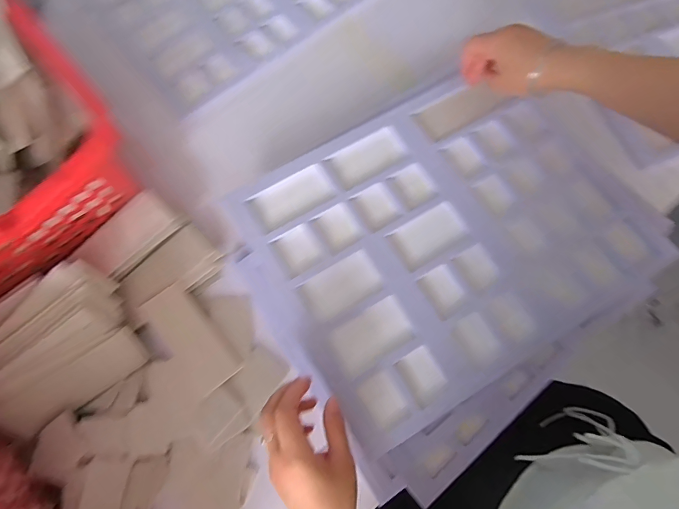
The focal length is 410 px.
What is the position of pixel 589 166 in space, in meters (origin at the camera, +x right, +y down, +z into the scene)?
(0.323, -0.113, 0.508)

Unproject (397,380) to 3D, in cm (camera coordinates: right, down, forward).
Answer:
(6.3, 13.5, 43.3)

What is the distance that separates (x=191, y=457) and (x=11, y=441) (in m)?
0.179

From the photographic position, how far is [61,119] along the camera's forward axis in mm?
540

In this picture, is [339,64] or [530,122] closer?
[530,122]

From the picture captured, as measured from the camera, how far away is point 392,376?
43.5cm

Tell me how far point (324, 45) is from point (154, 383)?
53.8 centimetres

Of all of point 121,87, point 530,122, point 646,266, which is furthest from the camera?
point 121,87

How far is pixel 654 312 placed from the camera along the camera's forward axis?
4.074 feet

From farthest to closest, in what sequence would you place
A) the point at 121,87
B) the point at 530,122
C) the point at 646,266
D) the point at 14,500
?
the point at 121,87 → the point at 530,122 → the point at 646,266 → the point at 14,500

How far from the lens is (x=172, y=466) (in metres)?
0.460

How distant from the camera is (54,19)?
2.186ft

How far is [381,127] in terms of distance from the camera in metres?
0.536

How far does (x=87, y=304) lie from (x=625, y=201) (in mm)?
654

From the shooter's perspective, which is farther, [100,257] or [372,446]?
[100,257]

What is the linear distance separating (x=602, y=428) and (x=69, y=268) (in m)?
0.616

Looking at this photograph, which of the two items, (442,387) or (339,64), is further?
(339,64)

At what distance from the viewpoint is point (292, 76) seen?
0.653 m

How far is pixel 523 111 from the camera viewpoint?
52.4 centimetres

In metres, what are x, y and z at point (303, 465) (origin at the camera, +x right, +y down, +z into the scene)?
(-0.030, 0.178, 0.344)

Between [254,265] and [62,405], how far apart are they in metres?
0.256

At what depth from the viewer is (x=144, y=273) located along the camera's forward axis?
0.511 m

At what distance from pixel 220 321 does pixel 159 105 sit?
0.354m
